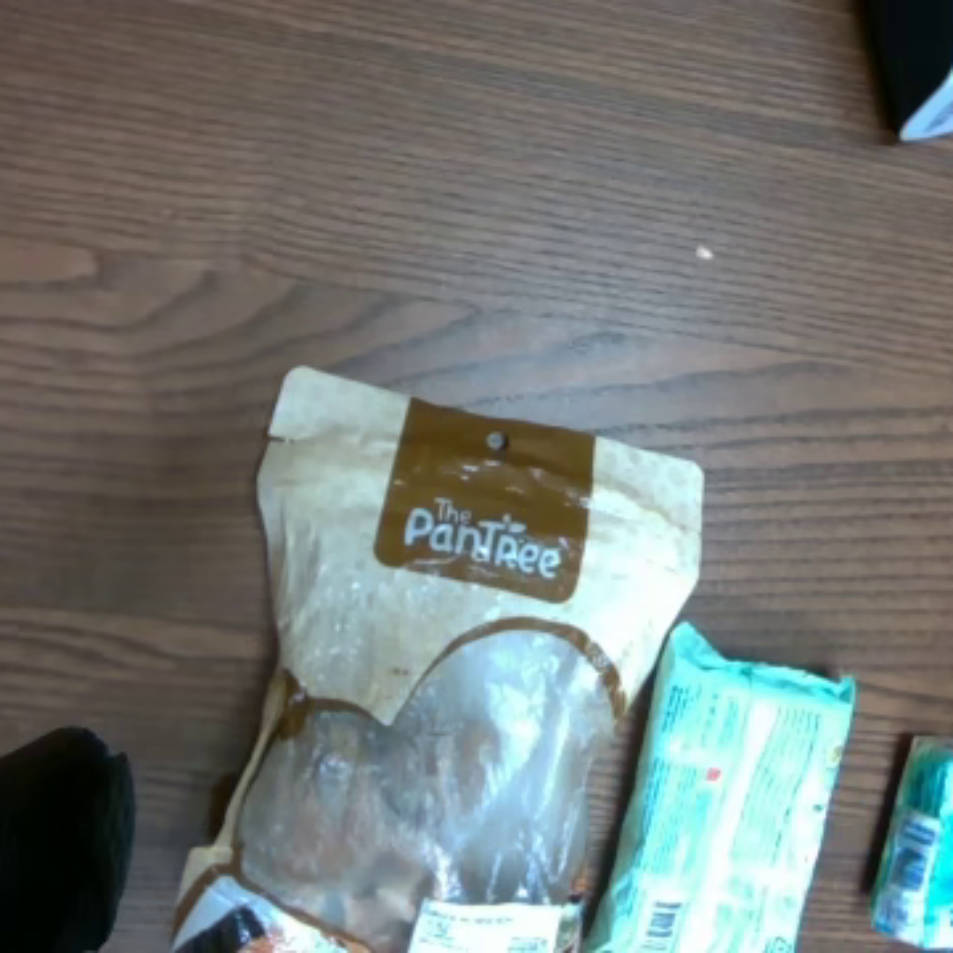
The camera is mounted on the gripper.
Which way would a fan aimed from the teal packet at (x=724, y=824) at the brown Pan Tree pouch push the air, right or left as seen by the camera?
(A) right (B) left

B

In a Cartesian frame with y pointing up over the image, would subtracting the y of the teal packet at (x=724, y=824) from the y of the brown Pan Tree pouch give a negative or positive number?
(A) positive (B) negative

A

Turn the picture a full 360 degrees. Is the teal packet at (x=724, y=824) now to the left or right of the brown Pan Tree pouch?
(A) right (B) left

A

